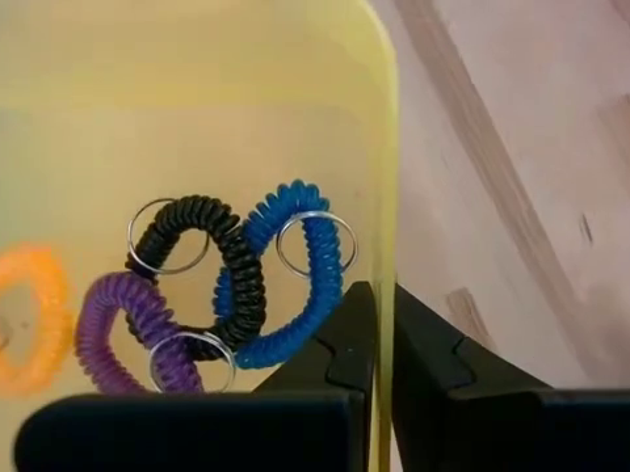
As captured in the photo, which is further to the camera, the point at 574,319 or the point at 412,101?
the point at 412,101

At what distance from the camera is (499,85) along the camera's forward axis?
0.680 ft

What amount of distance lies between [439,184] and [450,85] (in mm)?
51

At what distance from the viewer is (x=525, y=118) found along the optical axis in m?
0.203

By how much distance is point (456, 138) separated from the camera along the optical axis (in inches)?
8.13

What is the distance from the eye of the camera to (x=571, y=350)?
187mm

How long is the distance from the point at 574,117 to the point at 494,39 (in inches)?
2.19

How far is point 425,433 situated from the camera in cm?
6.9

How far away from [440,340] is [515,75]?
0.601ft

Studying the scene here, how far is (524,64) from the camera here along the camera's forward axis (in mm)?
207

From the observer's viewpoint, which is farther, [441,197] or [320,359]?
[441,197]

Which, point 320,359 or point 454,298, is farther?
point 454,298

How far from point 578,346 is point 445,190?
0.306 feet

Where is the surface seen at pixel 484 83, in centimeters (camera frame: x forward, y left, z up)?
(20.8, -8.5, 7.6)

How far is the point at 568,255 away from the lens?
0.633 ft

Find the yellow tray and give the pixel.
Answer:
(188,118)

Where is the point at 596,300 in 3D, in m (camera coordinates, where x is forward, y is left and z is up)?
(0.189, -0.129, -0.030)

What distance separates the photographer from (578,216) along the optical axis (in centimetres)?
19.5
